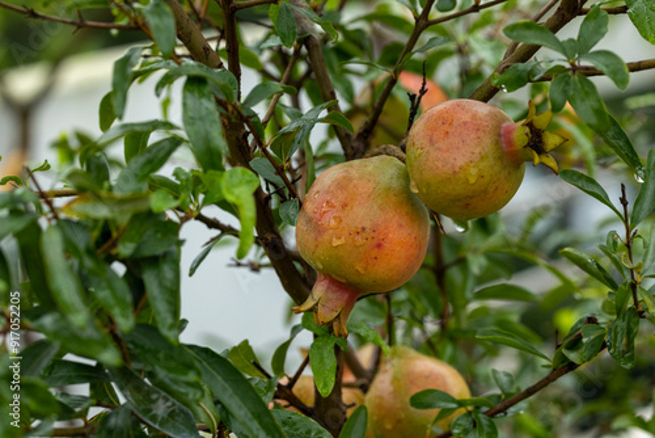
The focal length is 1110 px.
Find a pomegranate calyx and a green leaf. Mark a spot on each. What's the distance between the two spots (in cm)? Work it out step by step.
Pomegranate calyx: pixel (539, 138), depth: about 63.5 cm
Green leaf: pixel (63, 278), depth: about 50.6 cm
Offset across the image: about 25.2 cm
Depth offset = 63.5 - 50.6 = 12.9 cm
Straight-line distance = sqrt(offset across the image^2 + depth offset^2) = sqrt(25.2^2 + 12.9^2) = 28.3 cm
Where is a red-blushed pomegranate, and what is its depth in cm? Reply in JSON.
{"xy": [359, 235], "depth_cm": 63.7}
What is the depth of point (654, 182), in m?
0.69
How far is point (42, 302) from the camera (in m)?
0.57
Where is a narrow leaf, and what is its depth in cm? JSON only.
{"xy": [203, 123], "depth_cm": 58.0}
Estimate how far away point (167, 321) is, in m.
0.55
